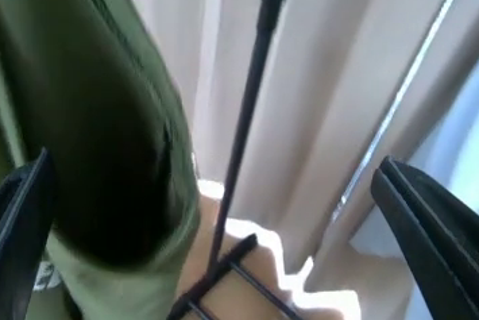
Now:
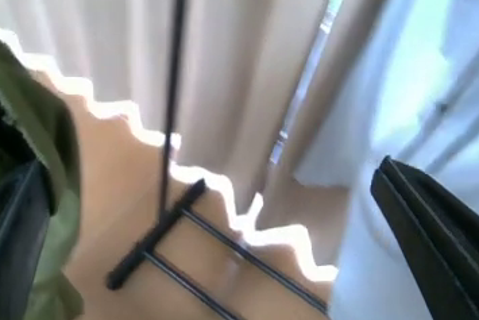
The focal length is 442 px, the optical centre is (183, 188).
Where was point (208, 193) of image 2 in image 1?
[258, 249]
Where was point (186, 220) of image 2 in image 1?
[235, 274]
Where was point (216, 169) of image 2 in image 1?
[269, 226]
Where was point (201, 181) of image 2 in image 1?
[252, 236]
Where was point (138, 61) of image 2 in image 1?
[202, 116]
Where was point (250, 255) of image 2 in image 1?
[297, 317]
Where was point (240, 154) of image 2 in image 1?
[295, 214]
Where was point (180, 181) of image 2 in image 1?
[231, 234]
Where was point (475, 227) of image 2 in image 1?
on the gripper
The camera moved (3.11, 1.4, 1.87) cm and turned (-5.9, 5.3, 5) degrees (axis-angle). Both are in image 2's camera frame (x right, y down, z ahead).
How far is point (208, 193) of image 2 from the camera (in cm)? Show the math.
In image 1: (258, 249)
Lens distortion: small
Corrected for the turn = (258, 249) rotated by (5.9, -5.3, -5) degrees = (219, 198)
Disparity in x = 219 - 208 = 11 px
Pixels from centre = 219 - 183 = 36 px
Depth = (focal length × move right - pixels from centre × move ahead) / disparity = (442 × 3.11 - 36 × 1.87) / 11 = (1374.62 - 67.32) / 11 = 1307.3 / 11 = 118.8 cm
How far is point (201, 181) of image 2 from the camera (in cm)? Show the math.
In image 1: (252, 236)
Lens distortion: small
Corrected for the turn = (252, 236) rotated by (5.9, -5.3, -5) degrees = (212, 186)
Disparity in x = 212 - 201 = 11 px
Pixels from centre = 212 - 183 = 29 px
Depth = (focal length × move right - pixels from centre × move ahead) / disparity = (442 × 3.11 - 29 × 1.87) / 11 = (1374.62 - 54.23) / 11 = 1320.39 / 11 = 120.0 cm
